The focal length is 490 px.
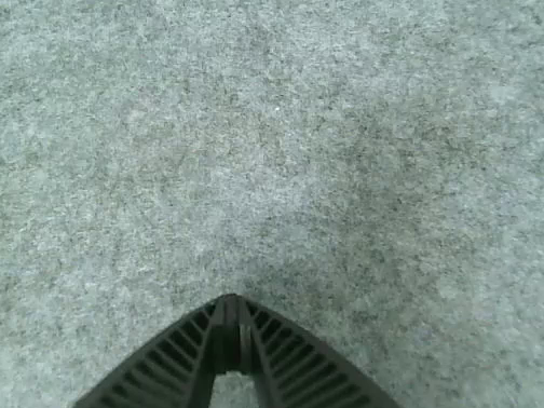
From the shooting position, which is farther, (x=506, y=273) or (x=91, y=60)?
(x=91, y=60)

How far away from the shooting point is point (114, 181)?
0.569 ft

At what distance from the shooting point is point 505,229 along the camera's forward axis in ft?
0.549

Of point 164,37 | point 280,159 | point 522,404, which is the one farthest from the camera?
point 164,37

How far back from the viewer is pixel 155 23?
19.9cm

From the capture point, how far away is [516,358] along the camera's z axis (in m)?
0.151

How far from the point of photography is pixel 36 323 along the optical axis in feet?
0.509

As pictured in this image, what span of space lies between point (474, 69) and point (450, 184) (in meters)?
0.050

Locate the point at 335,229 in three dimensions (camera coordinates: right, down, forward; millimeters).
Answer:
(22, 9, 167)

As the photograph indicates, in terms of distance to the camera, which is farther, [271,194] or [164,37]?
[164,37]

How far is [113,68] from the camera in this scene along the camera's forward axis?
0.191 meters

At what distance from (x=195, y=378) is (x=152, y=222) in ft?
0.265

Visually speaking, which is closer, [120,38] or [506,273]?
[506,273]

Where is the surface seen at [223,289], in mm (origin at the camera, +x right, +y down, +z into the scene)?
(-16, 28, 159)

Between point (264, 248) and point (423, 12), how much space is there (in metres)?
0.118

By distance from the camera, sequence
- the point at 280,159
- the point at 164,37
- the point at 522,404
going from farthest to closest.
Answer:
the point at 164,37 → the point at 280,159 → the point at 522,404

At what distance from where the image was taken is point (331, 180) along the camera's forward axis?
17.4cm

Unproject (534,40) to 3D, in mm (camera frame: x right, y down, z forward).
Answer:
(103, -64, 196)

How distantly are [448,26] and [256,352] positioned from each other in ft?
0.511

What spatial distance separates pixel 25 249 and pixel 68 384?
4.8 centimetres

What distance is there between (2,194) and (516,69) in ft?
0.641

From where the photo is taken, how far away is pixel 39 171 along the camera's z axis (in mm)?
175

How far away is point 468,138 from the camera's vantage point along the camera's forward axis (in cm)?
18.0
